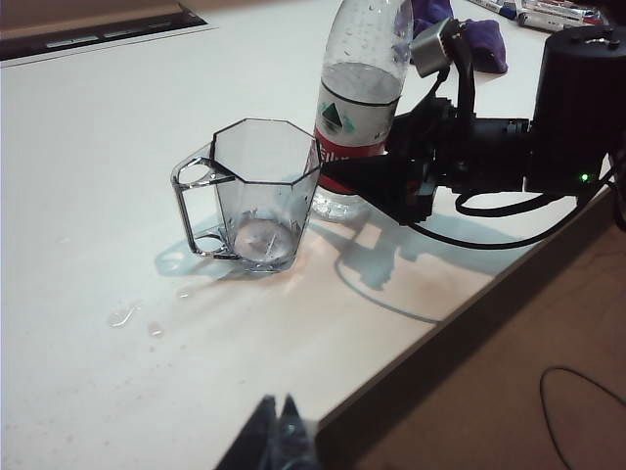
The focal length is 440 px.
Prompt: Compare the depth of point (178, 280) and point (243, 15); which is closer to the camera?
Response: point (178, 280)

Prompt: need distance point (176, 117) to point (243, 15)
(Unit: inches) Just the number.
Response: 12.4

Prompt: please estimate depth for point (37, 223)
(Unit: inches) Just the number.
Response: 14.6

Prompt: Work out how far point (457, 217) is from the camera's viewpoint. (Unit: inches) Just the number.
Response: 17.6

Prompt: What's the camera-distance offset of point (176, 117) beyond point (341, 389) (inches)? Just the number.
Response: 7.7

